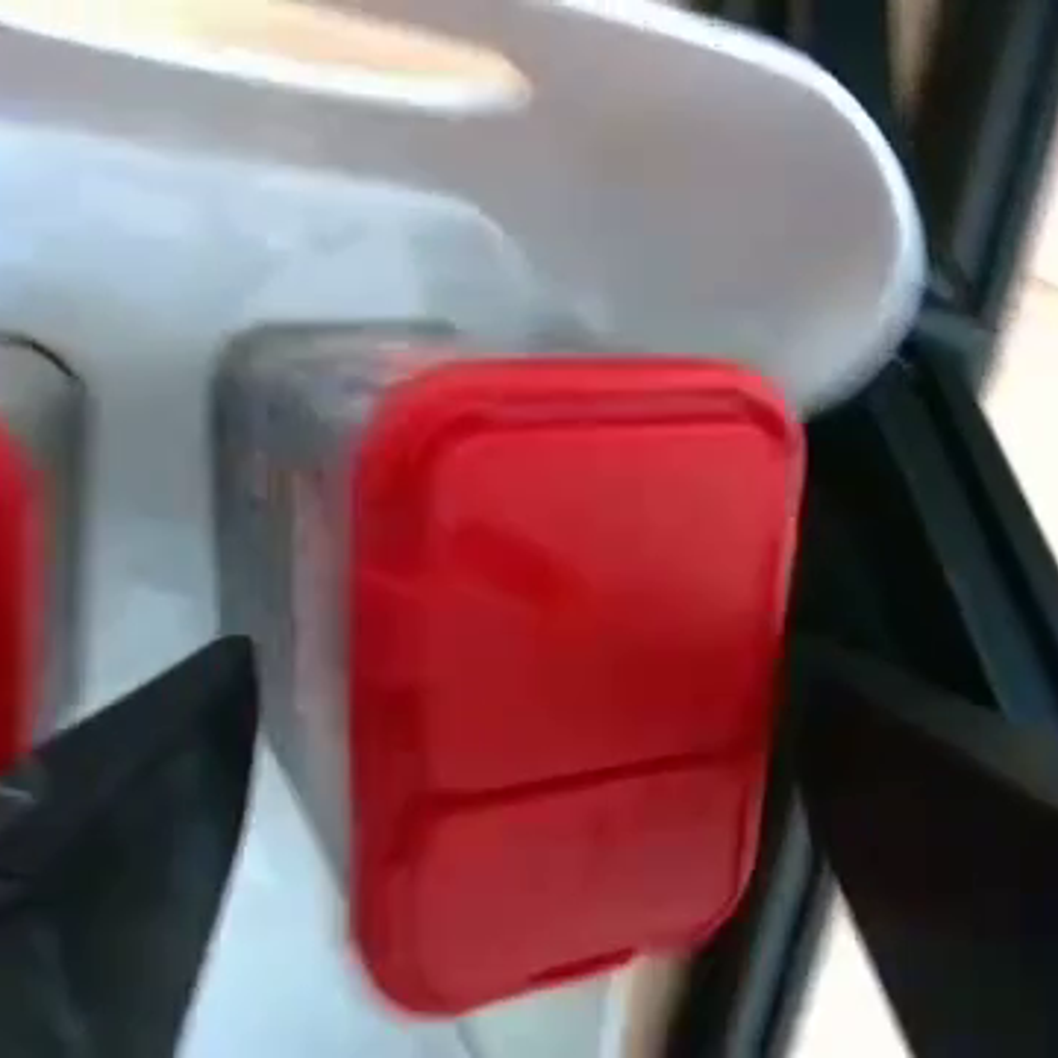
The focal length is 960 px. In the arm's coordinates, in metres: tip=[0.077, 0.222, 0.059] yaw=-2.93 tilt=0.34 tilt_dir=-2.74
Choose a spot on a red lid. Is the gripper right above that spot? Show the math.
Red lid: pixel (577, 498)
Going straight down, the gripper lands at: (546, 685)
Error right in the picture ≈ -0.003 m
Error up in the picture ≈ 0.026 m
Picture right, in the arm's axes = (cos(yaw), sin(yaw)) = (cos(-2.93), sin(-2.93)) = (-0.978, -0.210)
Picture up, in the arm's axes = (-sin(yaw), cos(yaw)) = (0.210, -0.978)
Move = error right × picture right + error up × picture up = -0.003 × (-0.978, -0.210) + 0.026 × (0.210, -0.978) = (0.008, -0.025) m
New position = tip + move = (0.077, 0.222) + (0.008, -0.025) = (0.085, 0.197) m
Distance to move = √(0.008² + (-0.025)²) = 0.026 m
Lined up (within 0.02 m)? 0.026 ≥ 0.02, so no
